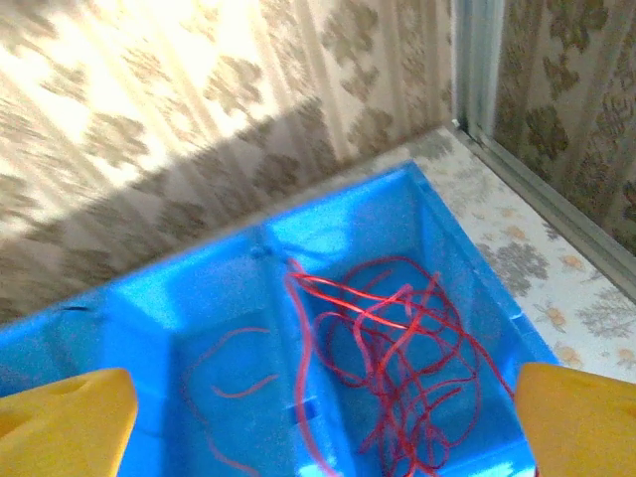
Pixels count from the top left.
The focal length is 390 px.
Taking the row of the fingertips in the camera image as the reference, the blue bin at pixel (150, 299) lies above it.
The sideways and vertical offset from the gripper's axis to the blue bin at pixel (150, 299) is 16.3 centimetres to the left and 13.8 centimetres down.
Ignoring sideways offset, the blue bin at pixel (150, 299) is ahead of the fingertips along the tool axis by 24.2 centimetres.
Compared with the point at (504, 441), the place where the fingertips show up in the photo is higher.
